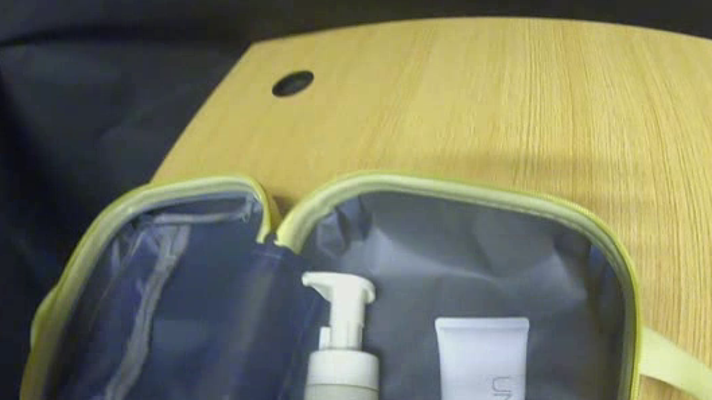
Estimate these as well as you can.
Operator: What's the 3D distance the lid located at x=170, y=336 to point x=539, y=61? Spell it out.
Robot: forty-five centimetres
Operator: Between point x=645, y=239 and point x=563, y=323, how far is it? Spell it out.
Robot: eleven centimetres
Operator: What's the camera depth reading for point x=172, y=90? Spell it out.
Robot: sixty-eight centimetres
Operator: Is the camera more than 40 centimetres away from the lid located at x=170, y=336?
Robot: no
Operator: What's the range from the camera to point x=645, y=239? Spell it out.
Robot: twenty-six centimetres
Operator: Guess how far point x=539, y=61 is from the lens. Spell it out.
Robot: forty-one centimetres
Operator: From the viewpoint of this shot, is point x=240, y=276 under 10 centimetres away?
Robot: no
Operator: How much farther than point x=563, y=323 is point x=55, y=146 from the camera? Spell it out.
Robot: fifty centimetres
